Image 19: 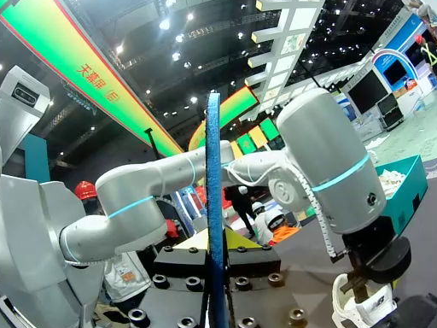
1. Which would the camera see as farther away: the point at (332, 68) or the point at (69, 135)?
the point at (332, 68)
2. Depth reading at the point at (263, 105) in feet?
27.9 feet
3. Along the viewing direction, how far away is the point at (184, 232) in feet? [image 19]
8.7 feet
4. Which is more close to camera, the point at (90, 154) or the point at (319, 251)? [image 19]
the point at (319, 251)
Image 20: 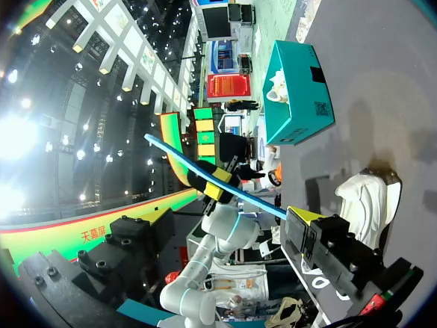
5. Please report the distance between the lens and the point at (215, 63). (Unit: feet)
23.7 feet
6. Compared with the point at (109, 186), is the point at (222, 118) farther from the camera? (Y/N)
Y
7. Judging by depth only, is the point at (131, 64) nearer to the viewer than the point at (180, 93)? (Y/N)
Y
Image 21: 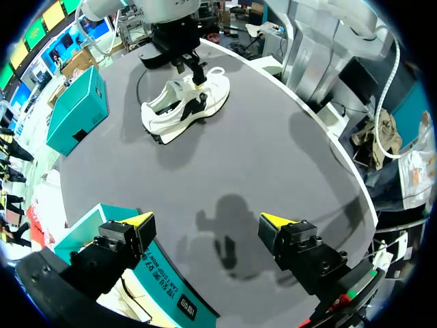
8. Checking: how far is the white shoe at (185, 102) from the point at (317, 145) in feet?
1.4 feet
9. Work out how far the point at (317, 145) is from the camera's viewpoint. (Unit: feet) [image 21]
1.2 feet
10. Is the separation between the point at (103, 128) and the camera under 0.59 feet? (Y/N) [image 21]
N
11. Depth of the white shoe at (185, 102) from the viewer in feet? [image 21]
1.1 feet
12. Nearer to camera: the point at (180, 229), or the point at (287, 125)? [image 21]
the point at (180, 229)
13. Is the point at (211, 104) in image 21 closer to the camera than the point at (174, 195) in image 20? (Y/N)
Y
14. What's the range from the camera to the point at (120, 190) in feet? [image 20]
18.3 feet
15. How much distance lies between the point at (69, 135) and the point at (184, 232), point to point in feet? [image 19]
20.3 feet
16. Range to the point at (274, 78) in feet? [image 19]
24.7 feet
